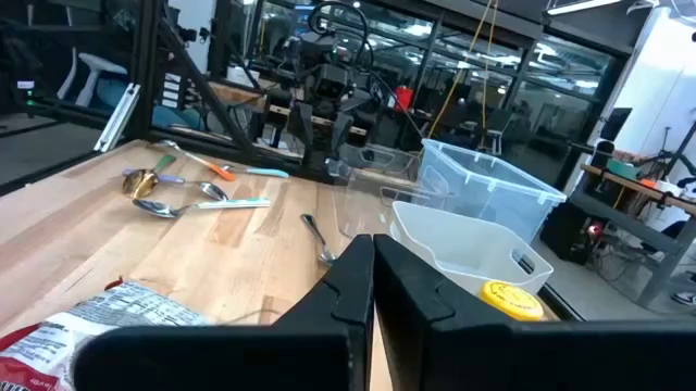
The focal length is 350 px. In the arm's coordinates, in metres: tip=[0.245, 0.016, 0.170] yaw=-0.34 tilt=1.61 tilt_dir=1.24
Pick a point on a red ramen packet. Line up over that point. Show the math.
Red ramen packet: pixel (39, 348)
Spot straight below the gripper: below the image
Offset right in the image ~ -0.173 m
Offset up in the image ~ 0.077 m
Image right, in the arm's axes = (cos(yaw), sin(yaw)) = (cos(-0.34), sin(-0.34)) = (0.943, -0.333)
Image up, in the arm's axes = (-sin(yaw), cos(yaw)) = (0.333, 0.943)
Move = offset right * image right + offset up * image up = -0.173 * (0.943, -0.333) + 0.077 * (0.333, 0.943) = (-0.137, 0.130) m
Goal = tip + move = (0.245, 0.016) + (-0.137, 0.130) = (0.108, 0.146) m
Distance to move = sqrt((-0.137)**2 + 0.130**2) = 0.189 m
Lined up to begin with (within 0.02 m)? 0.189 >= 0.02, so no
